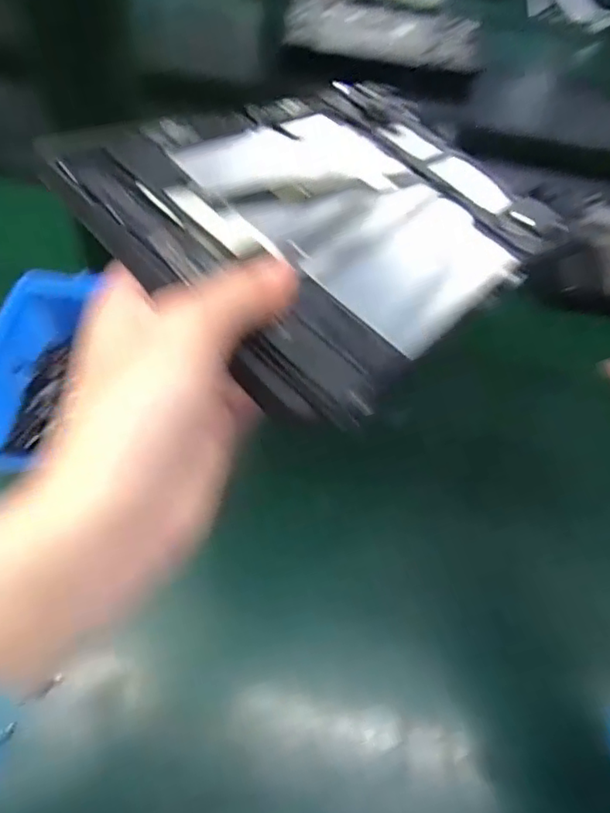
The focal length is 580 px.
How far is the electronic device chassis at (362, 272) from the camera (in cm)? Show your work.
Edge pixels: (78, 131), (363, 423)
Actual size ≈ 18.9 cm
Size in pixels = √((363 − 78)² + (423 − 131)²) = 408 px
Distance = focal length × actual size ÷ size in pixels = 580 × 18.9 ÷ 408 = 26.9 cm
